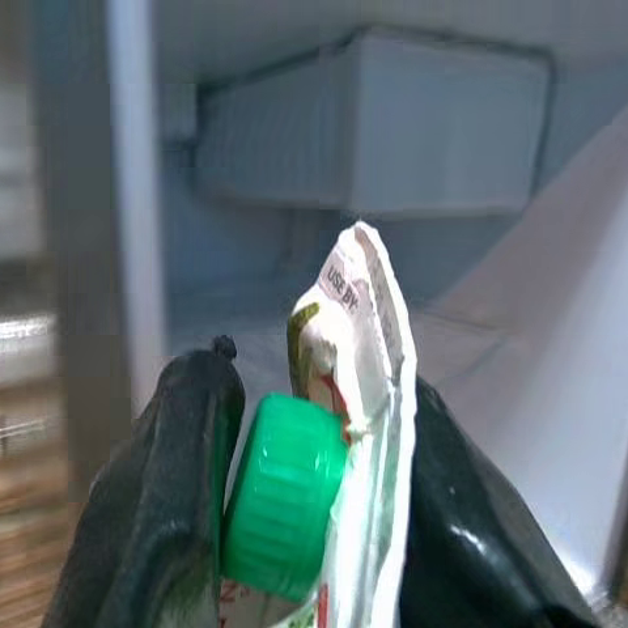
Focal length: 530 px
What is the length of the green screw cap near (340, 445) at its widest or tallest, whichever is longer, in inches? The overall length of the green screw cap near (340, 445) works out to 1.1 in.
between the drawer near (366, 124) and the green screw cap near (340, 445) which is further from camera Of the pair the drawer near (366, 124) and the green screw cap near (340, 445), the one farther out is the drawer.
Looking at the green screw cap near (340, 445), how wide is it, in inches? For the green screw cap near (340, 445), the width is 0.5 in.
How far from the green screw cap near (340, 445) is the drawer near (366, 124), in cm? The actual distance between the drawer near (366, 124) and the green screw cap near (340, 445) is close to 28.4 cm.
